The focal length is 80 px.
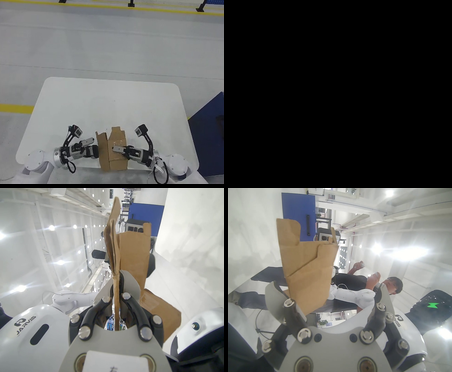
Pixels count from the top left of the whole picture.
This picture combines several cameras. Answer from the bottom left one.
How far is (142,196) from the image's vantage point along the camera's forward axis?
14.271ft

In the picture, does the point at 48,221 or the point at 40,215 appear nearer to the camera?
the point at 40,215

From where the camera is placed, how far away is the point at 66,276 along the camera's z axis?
4.61 m

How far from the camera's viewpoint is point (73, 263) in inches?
197.66

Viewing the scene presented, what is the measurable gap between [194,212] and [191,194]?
0.273 ft

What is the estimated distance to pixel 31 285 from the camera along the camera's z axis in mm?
3015

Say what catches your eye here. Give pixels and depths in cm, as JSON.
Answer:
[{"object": "carton", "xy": [134, 253], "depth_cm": 14.0}]

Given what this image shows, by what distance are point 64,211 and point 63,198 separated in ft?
1.82

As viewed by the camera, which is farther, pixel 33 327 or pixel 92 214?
pixel 92 214

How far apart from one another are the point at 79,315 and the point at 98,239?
24.649ft

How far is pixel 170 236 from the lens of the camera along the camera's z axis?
39.8 cm

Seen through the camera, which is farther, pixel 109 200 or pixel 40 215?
pixel 109 200

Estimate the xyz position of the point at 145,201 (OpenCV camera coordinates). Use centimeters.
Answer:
(139.4, -348.6, 381.9)

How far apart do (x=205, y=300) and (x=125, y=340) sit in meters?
0.95

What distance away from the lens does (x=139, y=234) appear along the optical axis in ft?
0.45

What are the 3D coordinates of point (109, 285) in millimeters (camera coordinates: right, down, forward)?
(-6, 12, 104)

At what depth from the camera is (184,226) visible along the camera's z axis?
309mm

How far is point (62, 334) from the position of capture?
27.6cm
